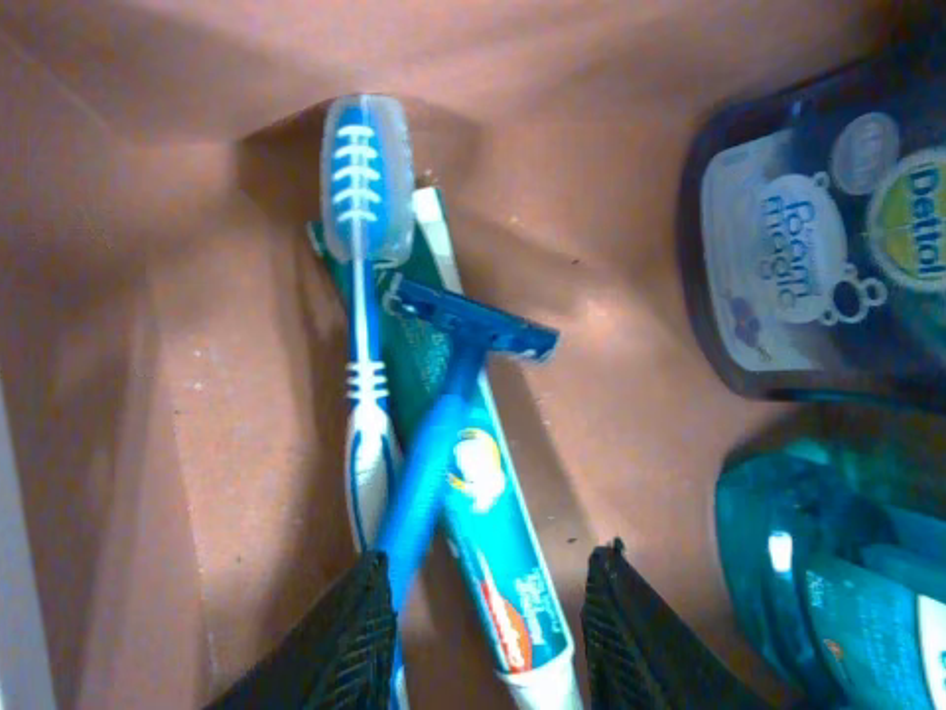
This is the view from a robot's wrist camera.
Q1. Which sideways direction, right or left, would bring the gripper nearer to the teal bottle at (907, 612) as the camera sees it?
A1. right

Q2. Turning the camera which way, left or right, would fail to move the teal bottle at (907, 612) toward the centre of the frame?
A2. left

